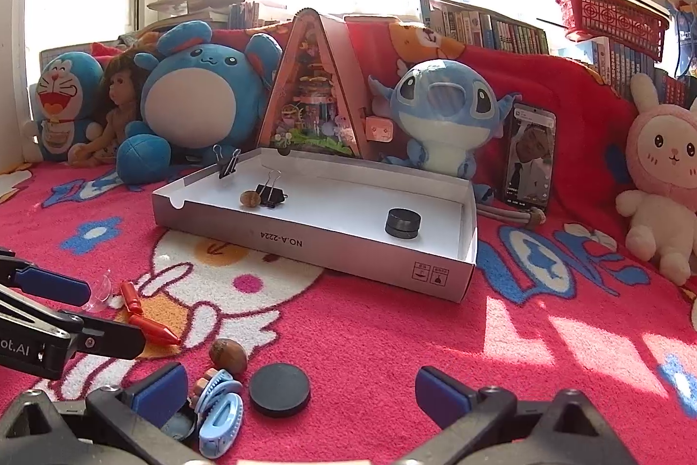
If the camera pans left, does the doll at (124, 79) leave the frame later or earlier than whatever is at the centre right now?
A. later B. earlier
A
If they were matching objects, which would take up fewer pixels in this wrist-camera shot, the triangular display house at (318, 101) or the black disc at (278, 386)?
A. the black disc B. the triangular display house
B
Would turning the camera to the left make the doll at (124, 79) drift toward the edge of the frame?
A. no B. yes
A
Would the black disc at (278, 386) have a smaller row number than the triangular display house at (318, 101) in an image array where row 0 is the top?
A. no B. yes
A
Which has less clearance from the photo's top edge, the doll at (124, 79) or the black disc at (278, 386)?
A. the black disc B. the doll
B
